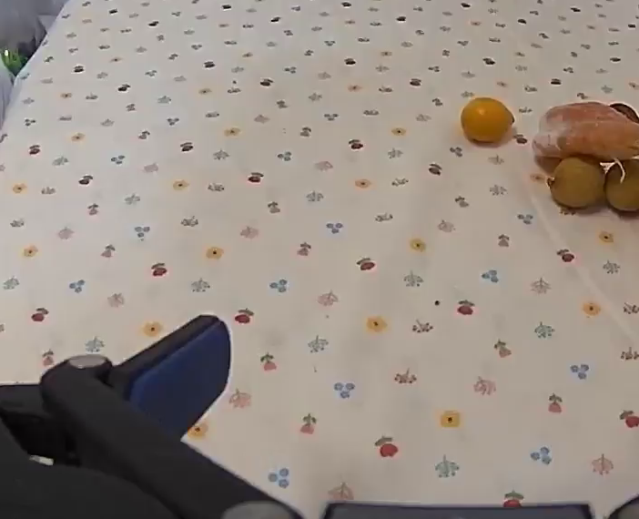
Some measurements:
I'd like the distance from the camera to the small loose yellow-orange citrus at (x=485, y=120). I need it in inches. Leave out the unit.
13.1

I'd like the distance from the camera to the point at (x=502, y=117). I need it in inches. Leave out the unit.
13.2

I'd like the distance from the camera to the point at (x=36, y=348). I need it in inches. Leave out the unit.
10.1

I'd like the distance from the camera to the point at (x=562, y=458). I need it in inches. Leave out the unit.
8.5

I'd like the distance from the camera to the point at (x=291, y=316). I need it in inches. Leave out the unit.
10.6

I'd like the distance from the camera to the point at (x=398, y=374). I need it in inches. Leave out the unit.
9.7

